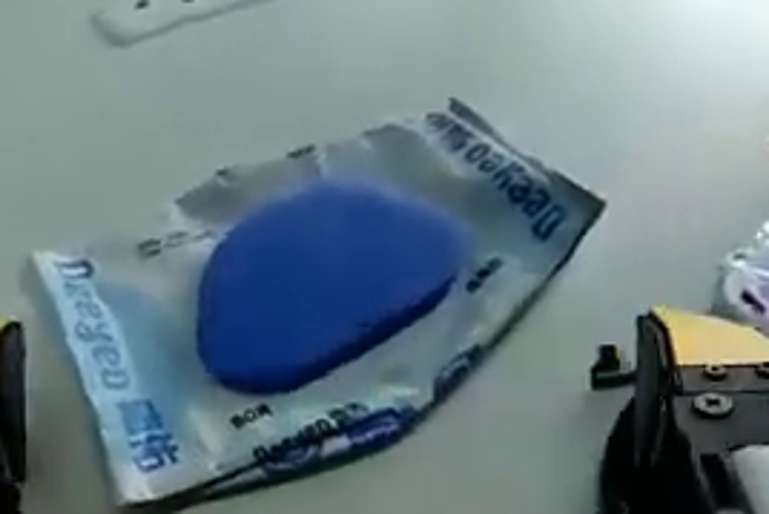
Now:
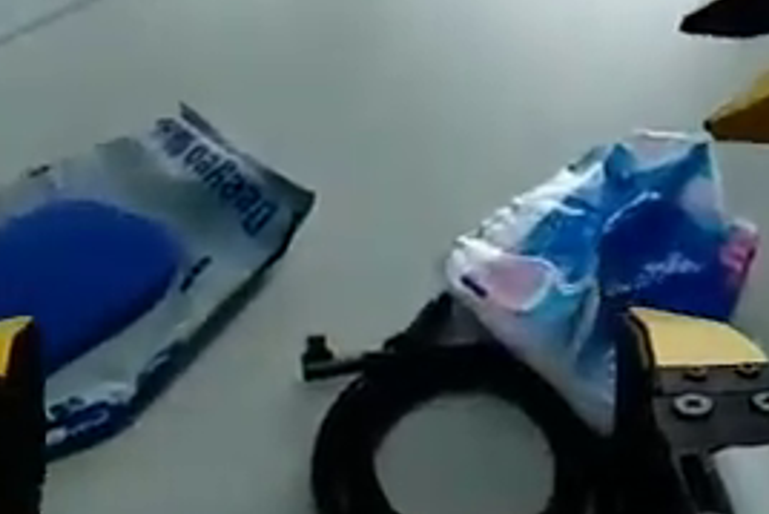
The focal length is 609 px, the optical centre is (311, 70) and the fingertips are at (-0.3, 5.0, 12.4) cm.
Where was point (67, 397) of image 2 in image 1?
[347, 402]
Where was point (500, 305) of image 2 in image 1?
out of view
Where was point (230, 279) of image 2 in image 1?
[523, 284]
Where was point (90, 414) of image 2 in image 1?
[377, 422]
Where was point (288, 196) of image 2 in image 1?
[579, 203]
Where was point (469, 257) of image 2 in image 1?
[741, 275]
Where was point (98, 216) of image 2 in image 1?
[376, 206]
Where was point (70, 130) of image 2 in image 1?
[317, 113]
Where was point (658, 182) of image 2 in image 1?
out of view
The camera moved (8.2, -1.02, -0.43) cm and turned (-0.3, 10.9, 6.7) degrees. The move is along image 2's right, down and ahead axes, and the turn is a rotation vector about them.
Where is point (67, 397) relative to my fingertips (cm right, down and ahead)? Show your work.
In image 1: (347, 402)
Lens distortion: too large to triangulate
Estimated depth ≈ 19.0 cm
Right of the camera ≈ -9.1 cm
Down from the camera ≈ 12.2 cm
Offset = (right, down, depth) − fingertips = (-9.1, 12.2, 19.0) − (-0.3, 5.0, 12.4) = (-8.8, 7.2, 6.6) cm
Between the fingers? no
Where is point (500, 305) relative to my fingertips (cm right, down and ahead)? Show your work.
In image 1: out of view, so can't triangulate
Estimated depth ≈ 20.1 cm
Right of the camera ≈ 6.8 cm
Down from the camera ≈ 8.5 cm
Offset = (right, down, depth) − fingertips = (6.8, 8.5, 20.1) − (-0.3, 5.0, 12.4) = (7.1, 3.5, 7.7) cm
Between the fingers? no
